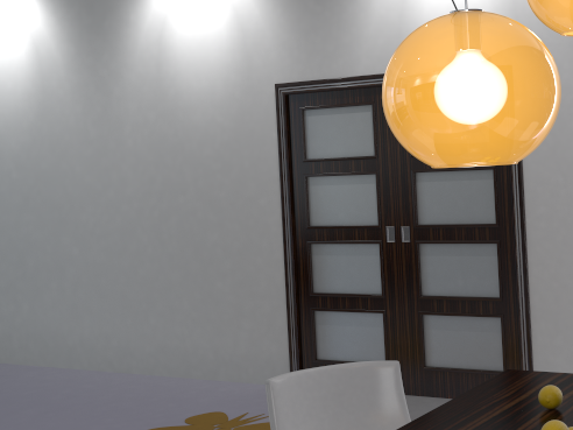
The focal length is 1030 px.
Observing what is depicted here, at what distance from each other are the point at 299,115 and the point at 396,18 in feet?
3.19

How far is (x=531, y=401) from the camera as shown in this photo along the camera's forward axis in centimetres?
312

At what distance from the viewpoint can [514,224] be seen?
6.09m

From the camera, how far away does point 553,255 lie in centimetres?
598

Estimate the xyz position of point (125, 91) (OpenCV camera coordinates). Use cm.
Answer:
(-120, -92, 779)

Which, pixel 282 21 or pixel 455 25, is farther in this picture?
pixel 282 21

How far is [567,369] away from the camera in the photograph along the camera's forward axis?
598 centimetres

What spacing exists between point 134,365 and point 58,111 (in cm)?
205

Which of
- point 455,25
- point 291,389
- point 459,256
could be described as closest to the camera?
point 455,25

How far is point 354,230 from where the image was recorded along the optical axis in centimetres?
677

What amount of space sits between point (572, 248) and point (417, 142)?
420 cm

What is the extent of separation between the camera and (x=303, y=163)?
22.8 feet

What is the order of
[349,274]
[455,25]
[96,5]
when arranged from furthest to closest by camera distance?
[96,5], [349,274], [455,25]

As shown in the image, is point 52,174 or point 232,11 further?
point 52,174

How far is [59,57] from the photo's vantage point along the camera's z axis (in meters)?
8.15

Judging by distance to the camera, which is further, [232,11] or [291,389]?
[232,11]

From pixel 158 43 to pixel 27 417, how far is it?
2.73 m

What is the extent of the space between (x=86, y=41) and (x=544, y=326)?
13.5ft

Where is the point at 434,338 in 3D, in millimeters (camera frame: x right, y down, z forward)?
(938, 778, 6512)

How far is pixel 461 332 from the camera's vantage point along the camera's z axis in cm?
640

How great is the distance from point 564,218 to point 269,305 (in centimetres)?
222

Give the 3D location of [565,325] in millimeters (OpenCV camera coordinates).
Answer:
(1631, 650, 5974)

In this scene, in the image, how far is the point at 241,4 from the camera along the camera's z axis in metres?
7.12
